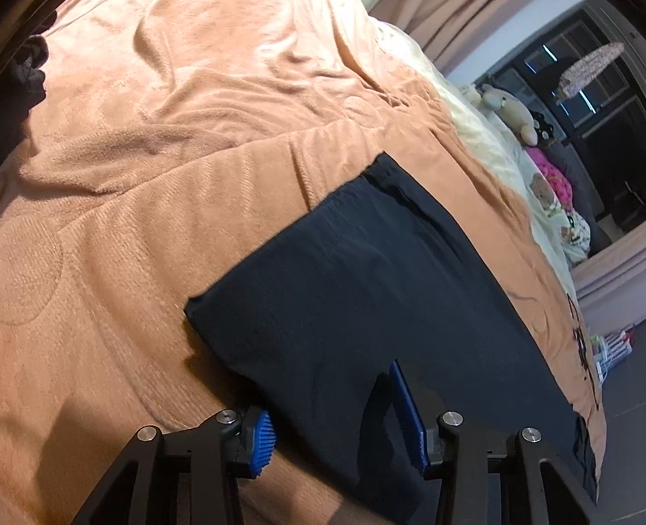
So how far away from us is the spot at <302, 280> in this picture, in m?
0.131m
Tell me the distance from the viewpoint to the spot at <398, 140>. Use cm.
31.2cm
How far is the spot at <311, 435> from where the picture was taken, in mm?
92mm
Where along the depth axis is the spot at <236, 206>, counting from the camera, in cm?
13.8cm
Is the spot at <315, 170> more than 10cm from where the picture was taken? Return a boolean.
True
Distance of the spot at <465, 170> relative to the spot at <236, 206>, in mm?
410mm
